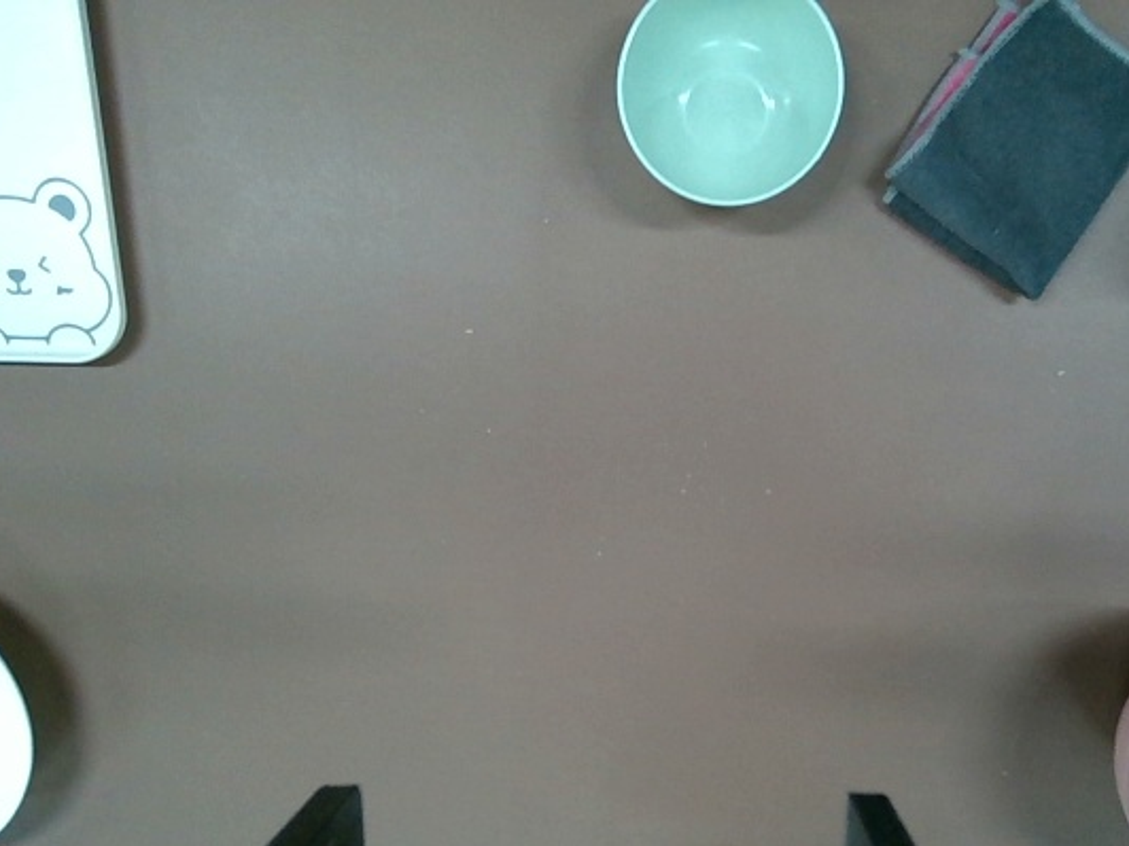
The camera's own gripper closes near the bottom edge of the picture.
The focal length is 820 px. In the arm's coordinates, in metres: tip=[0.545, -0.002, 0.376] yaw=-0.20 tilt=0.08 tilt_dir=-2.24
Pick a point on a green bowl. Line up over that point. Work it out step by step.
Green bowl: pixel (728, 83)
Spot straight below the gripper: (664, 493)
Gap right in the picture ≈ 0.040 m
Gap up in the picture ≈ 0.245 m
Picture right, in the arm's axes = (cos(yaw), sin(yaw)) = (cos(-0.20), sin(-0.20)) = (0.980, -0.199)
Picture up, in the arm's axes = (-sin(yaw), cos(yaw)) = (0.199, 0.980)
Move = gap right × picture right + gap up × picture up = 0.040 × (0.980, -0.199) + 0.245 × (0.199, 0.980) = (0.088, 0.232) m
Goal = tip + move = (0.545, -0.002) + (0.088, 0.232) = (0.633, 0.230) m
Length of the move = √(0.088² + 0.232²) = 0.248 m
Lined up before the move (within 0.02 m)? 0.248 ≥ 0.02, so no
